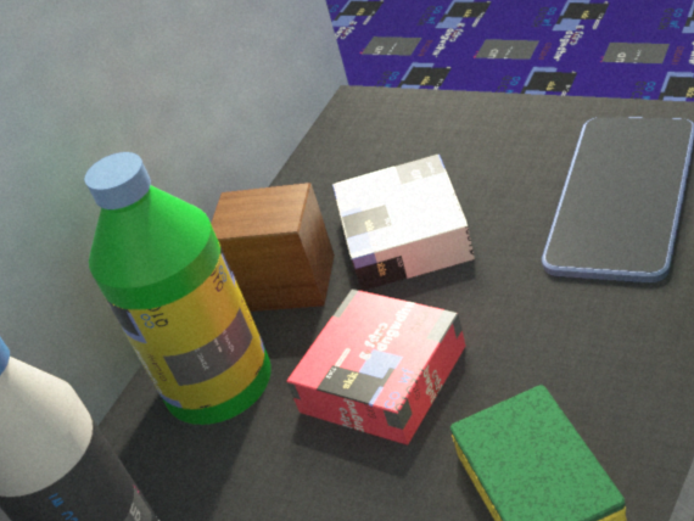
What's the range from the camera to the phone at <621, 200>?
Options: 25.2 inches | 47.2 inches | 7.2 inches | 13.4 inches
25.2 inches
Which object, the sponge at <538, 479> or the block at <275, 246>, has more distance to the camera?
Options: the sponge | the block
the block
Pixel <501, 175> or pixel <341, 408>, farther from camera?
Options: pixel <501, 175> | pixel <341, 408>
pixel <501, 175>
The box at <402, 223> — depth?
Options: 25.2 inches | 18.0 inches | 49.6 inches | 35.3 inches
25.2 inches
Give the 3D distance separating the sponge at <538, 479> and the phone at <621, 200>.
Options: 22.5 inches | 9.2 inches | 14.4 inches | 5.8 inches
9.2 inches
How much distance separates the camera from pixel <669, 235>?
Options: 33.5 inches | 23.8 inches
23.8 inches
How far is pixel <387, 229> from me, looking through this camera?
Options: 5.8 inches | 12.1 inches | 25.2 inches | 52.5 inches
25.2 inches
